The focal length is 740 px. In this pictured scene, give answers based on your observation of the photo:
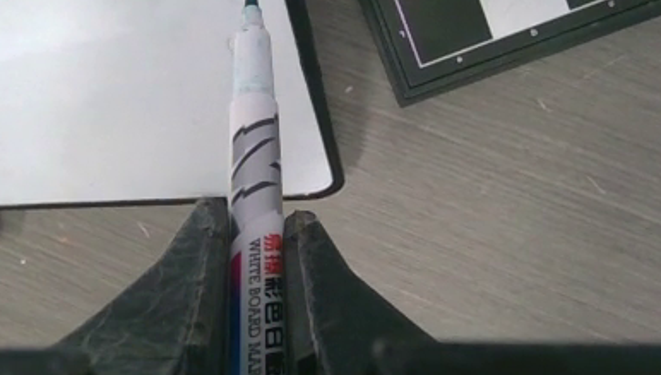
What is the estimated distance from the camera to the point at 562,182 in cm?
37.9

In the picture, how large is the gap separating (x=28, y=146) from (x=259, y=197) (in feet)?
0.753

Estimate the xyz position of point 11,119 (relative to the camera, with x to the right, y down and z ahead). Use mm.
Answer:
(-136, -29, 304)

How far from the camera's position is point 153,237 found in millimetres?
408

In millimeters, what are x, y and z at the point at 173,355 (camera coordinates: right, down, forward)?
(-16, 17, 77)

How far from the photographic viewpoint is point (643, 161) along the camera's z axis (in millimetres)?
373

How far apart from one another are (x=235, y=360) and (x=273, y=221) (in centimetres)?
2.8

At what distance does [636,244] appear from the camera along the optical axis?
15.05 inches

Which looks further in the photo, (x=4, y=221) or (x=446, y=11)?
(x=4, y=221)

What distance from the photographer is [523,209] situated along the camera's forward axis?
384 millimetres

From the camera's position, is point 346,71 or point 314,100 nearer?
point 314,100

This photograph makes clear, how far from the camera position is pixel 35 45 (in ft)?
0.843

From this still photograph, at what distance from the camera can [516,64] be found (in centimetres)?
34.9

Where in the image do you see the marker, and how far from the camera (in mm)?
(256, 125), 142 mm

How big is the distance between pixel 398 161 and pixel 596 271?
0.114 meters

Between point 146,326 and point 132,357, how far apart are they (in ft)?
0.034

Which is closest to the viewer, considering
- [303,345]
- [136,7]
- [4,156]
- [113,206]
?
[303,345]

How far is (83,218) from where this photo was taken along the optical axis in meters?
0.410
